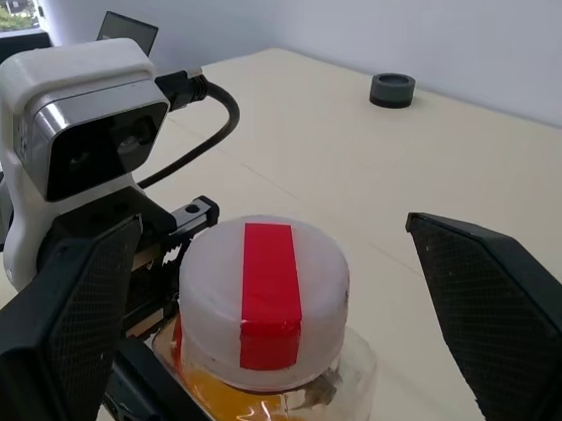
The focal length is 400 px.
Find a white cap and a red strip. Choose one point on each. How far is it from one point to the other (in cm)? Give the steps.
White cap: at (265, 281), depth: about 8.6 cm
Red strip: at (272, 311), depth: about 8.1 cm
Difference across the image: about 0.5 cm
Depth difference = 8.6 - 8.1 = 0.5 cm
Total distance = sqrt(difference across the image^2 + depth difference^2) = sqrt(0.5^2 + 0.5^2) = 0.7 cm
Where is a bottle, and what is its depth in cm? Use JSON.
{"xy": [258, 344], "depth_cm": 8.1}
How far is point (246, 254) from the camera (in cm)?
9.5
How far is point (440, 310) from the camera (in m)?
0.088
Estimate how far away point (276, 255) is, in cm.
9.4
